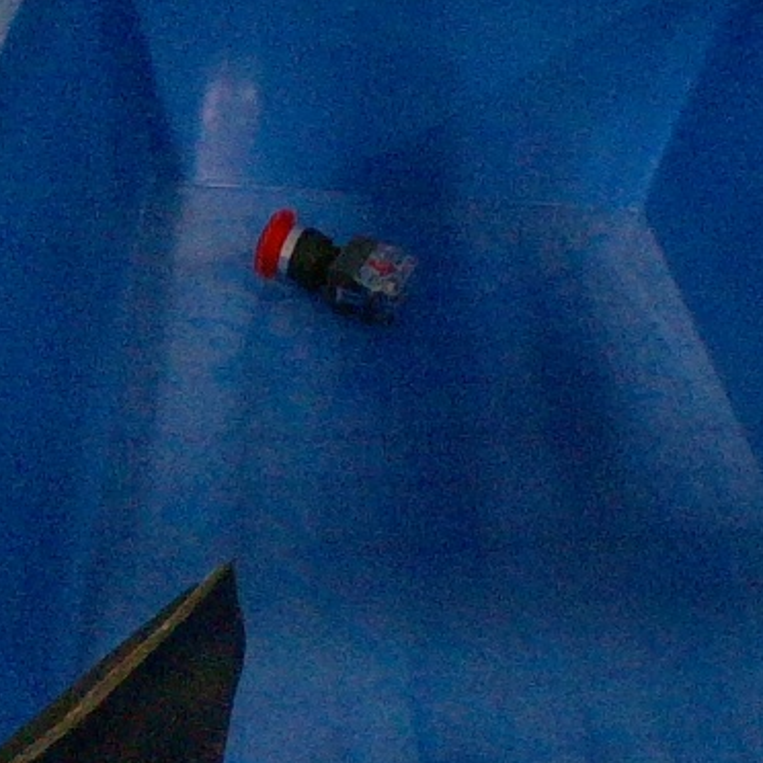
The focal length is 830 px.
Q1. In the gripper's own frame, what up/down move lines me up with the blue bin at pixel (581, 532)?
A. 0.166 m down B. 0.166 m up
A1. A

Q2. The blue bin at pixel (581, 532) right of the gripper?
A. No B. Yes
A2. B

